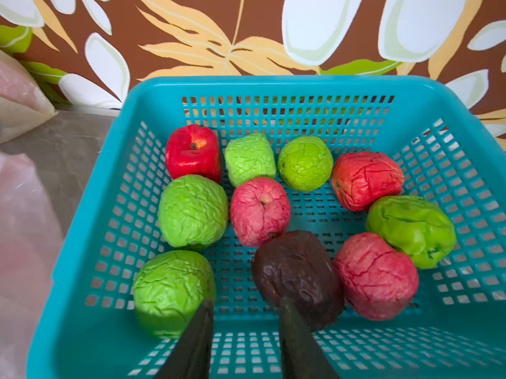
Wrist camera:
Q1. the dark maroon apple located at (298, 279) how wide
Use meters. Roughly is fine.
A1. 0.07 m

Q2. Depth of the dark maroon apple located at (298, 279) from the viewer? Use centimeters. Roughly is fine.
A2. 17 cm

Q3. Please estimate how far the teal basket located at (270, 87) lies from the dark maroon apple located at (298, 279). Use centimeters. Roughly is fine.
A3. 19 cm

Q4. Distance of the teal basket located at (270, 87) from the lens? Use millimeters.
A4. 239 mm

